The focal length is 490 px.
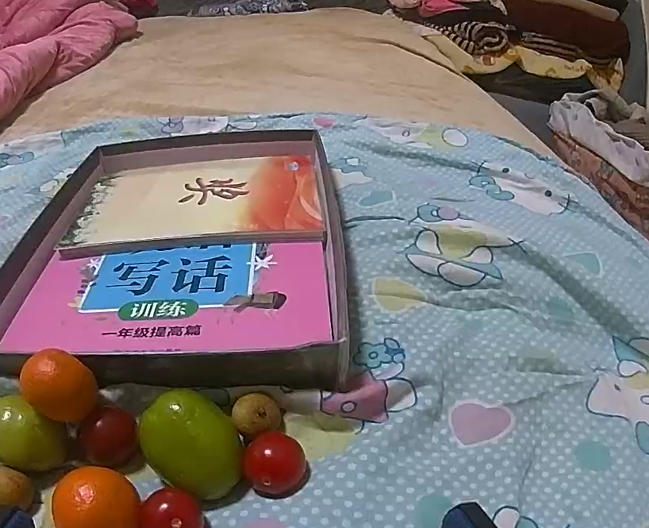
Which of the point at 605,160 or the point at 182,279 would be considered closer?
the point at 182,279

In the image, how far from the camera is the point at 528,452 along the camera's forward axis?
0.220 metres

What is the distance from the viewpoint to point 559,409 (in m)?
0.242

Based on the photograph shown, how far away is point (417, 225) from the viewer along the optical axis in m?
0.358

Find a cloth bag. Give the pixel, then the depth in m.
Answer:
(636,169), 1.093 m

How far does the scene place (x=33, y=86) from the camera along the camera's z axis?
2.683 ft

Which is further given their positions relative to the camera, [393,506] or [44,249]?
[44,249]

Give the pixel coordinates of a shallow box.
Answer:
(331, 256)

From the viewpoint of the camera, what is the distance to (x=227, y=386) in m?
0.232

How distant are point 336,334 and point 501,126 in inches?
21.28

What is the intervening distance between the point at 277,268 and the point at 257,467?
0.153 meters

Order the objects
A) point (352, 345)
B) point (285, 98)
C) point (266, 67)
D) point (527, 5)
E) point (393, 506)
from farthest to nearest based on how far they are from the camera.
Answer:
1. point (527, 5)
2. point (266, 67)
3. point (285, 98)
4. point (352, 345)
5. point (393, 506)

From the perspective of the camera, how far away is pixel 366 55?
937 mm

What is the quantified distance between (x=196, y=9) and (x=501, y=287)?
186.2 centimetres

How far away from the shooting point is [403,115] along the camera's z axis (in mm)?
639

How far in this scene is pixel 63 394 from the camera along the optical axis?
0.190m

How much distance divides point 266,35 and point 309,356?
1.143 metres

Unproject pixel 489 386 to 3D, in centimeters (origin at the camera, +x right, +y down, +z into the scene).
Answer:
(9.2, 6.3, 25.2)

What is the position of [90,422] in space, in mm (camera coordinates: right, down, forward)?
(-111, 72, 202)
